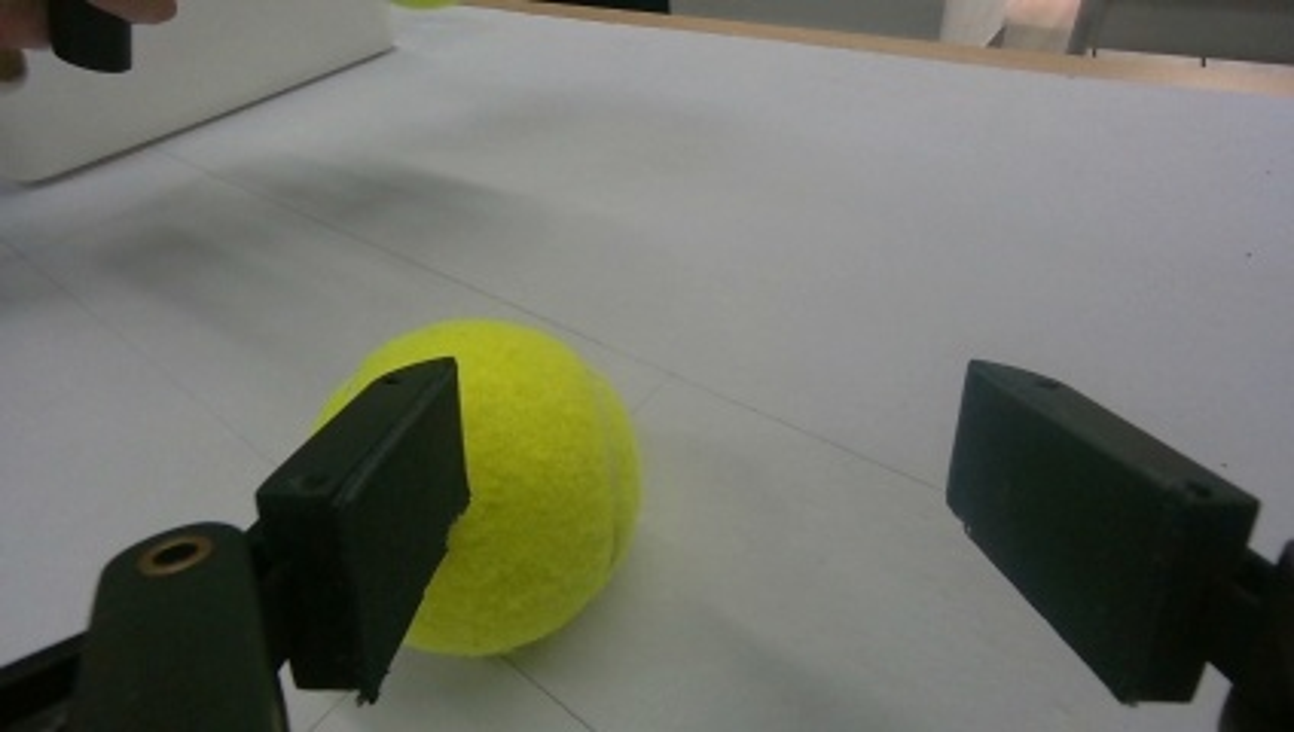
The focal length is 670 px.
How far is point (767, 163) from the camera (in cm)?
30.6
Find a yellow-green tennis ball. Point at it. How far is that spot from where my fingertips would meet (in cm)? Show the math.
Where the fingertips would meet: at (698, 404), depth: about 11.2 cm
Yellow-green tennis ball: at (541, 532), depth: about 11.7 cm
Forward = object depth - fingertip depth = 11.7 - 11.2 = 0.5 cm
Right of the fingertips: about -2.7 cm
Down from the fingertips: about 2.3 cm
Distance = sqrt(forward^2 + right^2 + down^2) = sqrt(0.5^2 + (-2.7)^2 + 2.3^2) = 3.6 cm
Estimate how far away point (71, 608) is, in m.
0.163
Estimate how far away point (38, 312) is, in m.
0.268
